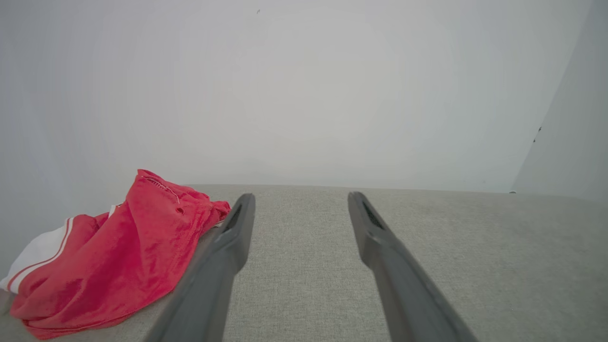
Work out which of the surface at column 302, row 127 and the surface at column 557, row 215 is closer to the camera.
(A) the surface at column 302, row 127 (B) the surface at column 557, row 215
B

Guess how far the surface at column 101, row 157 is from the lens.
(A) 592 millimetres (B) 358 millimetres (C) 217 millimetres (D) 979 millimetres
A

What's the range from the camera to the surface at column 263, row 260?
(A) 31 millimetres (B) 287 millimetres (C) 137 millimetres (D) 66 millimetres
B

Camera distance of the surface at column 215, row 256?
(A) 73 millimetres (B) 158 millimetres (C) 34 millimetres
A

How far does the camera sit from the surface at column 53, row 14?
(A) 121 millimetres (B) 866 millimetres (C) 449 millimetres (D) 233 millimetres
C

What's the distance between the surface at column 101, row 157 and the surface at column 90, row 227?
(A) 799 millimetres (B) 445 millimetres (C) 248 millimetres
B

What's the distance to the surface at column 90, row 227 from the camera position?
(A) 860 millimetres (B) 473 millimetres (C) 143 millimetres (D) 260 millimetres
D

